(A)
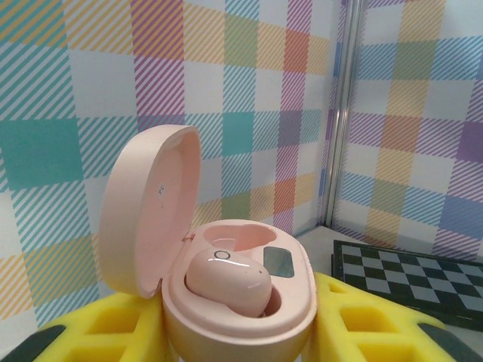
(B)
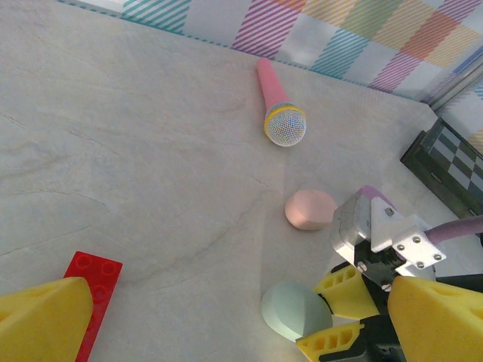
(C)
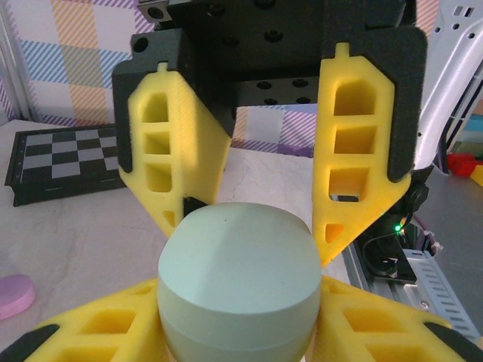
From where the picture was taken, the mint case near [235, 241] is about 3.0 in away.
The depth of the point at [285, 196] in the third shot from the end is 31.1 in.
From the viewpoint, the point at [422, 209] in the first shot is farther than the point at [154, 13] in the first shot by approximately 12.4 in.
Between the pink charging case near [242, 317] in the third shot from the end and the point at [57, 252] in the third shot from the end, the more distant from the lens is the point at [57, 252] in the third shot from the end.
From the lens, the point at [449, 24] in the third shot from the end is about 25.7 in away.
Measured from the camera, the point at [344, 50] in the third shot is 3.1 in away.
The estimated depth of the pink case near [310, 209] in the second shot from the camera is 12.1 in.
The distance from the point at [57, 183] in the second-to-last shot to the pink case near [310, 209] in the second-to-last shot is 9.1 in.
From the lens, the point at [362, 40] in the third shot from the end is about 31.1 in away.
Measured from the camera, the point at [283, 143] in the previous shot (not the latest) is 14.3 in away.
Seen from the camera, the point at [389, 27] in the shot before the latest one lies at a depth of 21.7 in.
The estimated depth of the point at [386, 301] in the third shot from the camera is 2.7 in.
